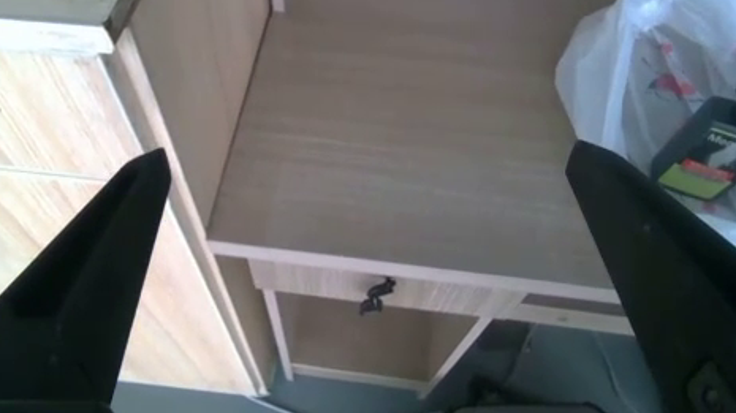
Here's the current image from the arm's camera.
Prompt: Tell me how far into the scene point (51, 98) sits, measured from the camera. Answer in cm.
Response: Around 29.7 cm

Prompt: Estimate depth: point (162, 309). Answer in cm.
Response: Around 61.6 cm

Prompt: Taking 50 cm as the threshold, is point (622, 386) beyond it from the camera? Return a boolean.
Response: True

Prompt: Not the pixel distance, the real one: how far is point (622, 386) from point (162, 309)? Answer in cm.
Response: Around 98.0 cm

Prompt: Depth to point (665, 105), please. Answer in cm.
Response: Around 61.1 cm

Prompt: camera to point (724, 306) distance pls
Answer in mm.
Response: Around 87 mm

